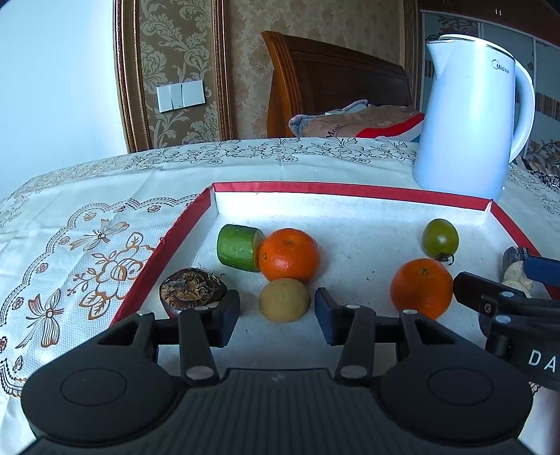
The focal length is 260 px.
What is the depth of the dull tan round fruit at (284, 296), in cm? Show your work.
Physical span ≈ 2.7 cm
Opposite edges: (284, 278), (284, 322)
Span in pixels = 322 - 278 = 44 px
Distance = focal length · physical span / span in pixels = 260 · 2.7 / 44 = 16.0 cm
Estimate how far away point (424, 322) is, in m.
0.08
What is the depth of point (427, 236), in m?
0.20
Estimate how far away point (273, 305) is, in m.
0.15
